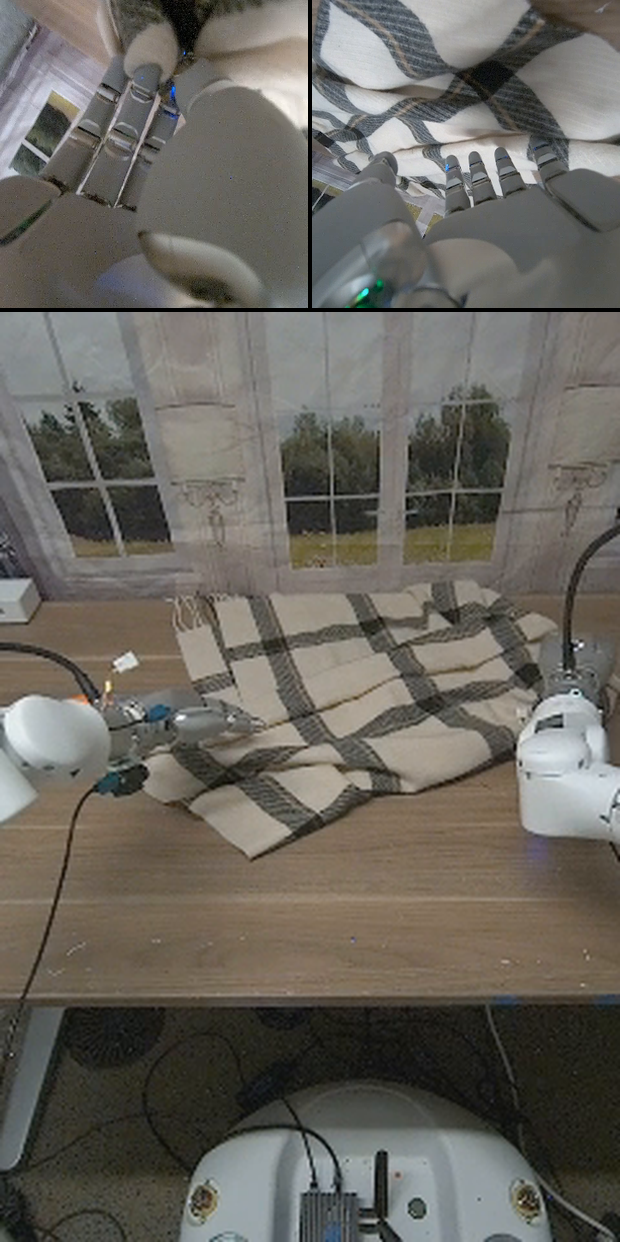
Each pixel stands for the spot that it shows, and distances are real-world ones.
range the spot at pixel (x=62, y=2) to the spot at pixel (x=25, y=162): 330 mm
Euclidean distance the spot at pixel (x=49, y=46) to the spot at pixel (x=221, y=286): 574 mm
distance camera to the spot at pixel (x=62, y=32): 449 mm
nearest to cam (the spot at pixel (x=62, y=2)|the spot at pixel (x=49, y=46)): The spot at pixel (x=62, y=2)
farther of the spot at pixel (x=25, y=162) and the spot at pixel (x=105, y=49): The spot at pixel (x=25, y=162)
